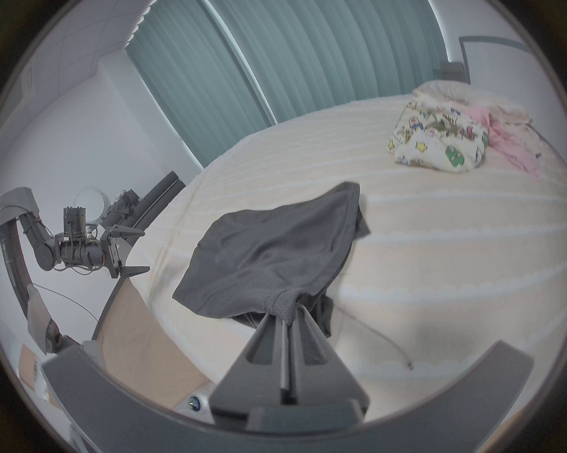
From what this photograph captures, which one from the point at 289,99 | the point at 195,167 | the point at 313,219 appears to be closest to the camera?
the point at 313,219

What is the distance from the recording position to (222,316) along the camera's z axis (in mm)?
186

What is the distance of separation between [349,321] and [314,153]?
0.445 meters

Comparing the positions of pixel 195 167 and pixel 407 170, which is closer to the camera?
pixel 407 170

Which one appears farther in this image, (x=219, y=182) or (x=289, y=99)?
(x=289, y=99)

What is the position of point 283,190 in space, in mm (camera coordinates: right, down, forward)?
(1, -88, 363)

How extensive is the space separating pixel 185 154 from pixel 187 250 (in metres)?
2.464

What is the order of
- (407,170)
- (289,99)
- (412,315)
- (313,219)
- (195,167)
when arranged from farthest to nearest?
(195,167) > (289,99) > (407,170) > (313,219) > (412,315)

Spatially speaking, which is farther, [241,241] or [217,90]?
[217,90]

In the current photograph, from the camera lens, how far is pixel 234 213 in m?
0.319

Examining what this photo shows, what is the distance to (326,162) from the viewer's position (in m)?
0.371

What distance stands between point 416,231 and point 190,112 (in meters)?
2.558

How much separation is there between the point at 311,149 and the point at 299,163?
0.090m

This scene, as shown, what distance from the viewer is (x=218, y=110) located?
150.8cm

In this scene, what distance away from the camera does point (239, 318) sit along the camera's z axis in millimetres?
178

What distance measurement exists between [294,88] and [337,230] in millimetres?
1628

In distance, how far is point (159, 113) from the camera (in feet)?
5.150

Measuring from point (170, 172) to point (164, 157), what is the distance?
25.4cm

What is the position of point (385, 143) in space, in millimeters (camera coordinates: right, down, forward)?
(271, -220, 326)

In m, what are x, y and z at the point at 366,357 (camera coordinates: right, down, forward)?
(0.079, 0.124, 0.106)

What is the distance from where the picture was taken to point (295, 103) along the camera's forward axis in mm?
1265

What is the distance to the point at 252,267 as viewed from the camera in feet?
0.659

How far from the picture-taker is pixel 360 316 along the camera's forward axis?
5.31 inches
